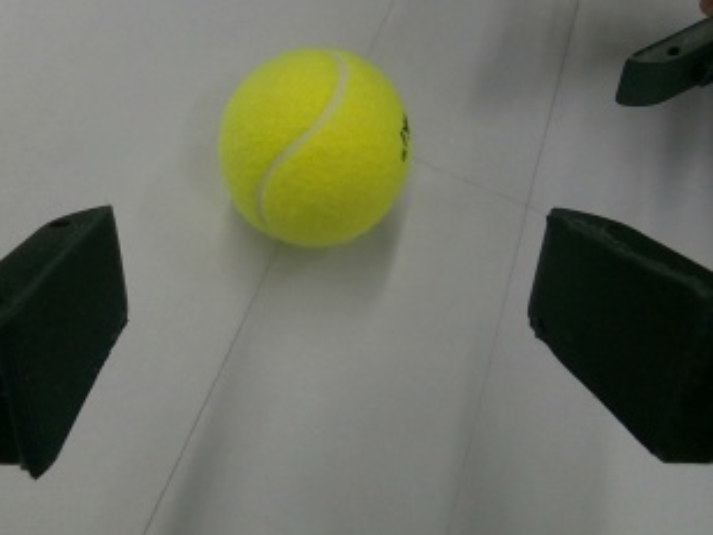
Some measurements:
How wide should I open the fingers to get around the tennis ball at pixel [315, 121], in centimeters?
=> Best guess: 6.0cm.
